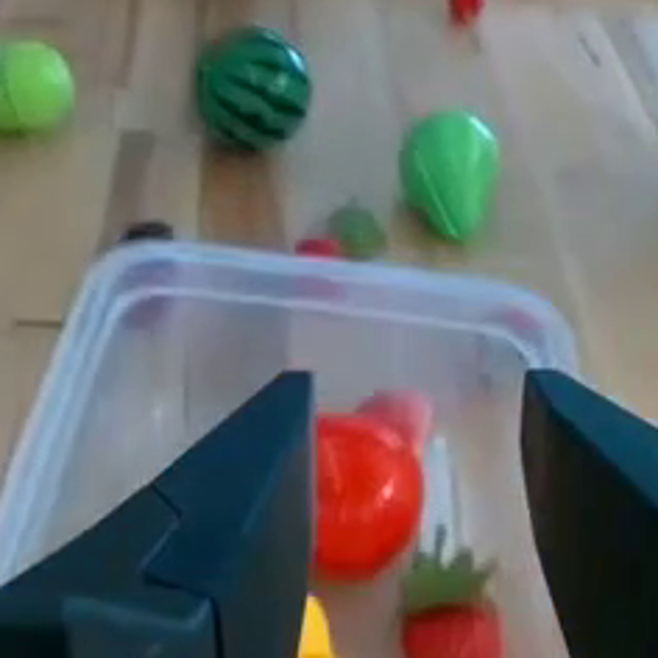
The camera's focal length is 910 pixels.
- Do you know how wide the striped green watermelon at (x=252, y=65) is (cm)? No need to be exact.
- 6 centimetres.
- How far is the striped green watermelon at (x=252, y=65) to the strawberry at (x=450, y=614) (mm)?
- 273 millimetres.
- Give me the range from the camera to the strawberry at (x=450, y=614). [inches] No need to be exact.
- 11 inches.
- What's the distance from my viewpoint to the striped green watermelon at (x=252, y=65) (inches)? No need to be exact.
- 18 inches.
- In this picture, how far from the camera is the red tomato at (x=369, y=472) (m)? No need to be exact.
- 0.29 metres.
